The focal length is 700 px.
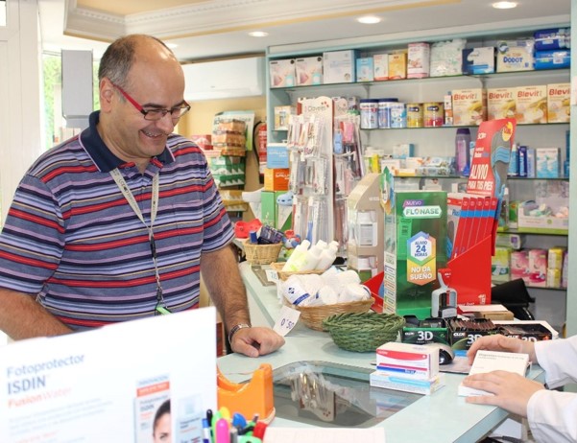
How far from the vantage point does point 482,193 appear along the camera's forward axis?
9.41 feet

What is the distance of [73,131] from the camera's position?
4.34m

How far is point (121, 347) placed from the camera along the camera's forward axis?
916mm

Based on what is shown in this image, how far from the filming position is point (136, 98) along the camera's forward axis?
2.02 m

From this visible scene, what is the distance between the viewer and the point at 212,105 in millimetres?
8578

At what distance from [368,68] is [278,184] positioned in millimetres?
2052

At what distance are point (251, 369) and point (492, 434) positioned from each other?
0.81 m

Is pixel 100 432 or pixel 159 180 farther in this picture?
pixel 159 180

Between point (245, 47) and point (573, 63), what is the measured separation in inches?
157

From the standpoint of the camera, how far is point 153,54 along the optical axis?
204 cm

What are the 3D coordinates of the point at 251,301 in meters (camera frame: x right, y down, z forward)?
(-0.21, 0.44, 3.87)

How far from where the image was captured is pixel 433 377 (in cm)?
184

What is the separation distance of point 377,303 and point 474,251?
437 mm

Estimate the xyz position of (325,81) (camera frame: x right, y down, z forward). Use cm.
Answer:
(36, -134, 677)

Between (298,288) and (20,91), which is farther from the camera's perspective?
(20,91)

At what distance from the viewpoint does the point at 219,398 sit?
4.89 feet

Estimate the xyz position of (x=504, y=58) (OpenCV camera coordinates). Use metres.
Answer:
(1.78, -1.34, 5.80)

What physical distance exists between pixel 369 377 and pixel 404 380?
14 centimetres

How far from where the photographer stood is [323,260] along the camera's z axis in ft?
10.1

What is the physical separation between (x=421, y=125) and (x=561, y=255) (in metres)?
1.65

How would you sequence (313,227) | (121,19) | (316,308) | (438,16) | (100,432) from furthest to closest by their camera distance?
(121,19) > (438,16) > (313,227) > (316,308) > (100,432)

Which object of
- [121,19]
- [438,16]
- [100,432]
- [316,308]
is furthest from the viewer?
[121,19]

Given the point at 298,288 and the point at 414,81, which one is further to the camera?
the point at 414,81
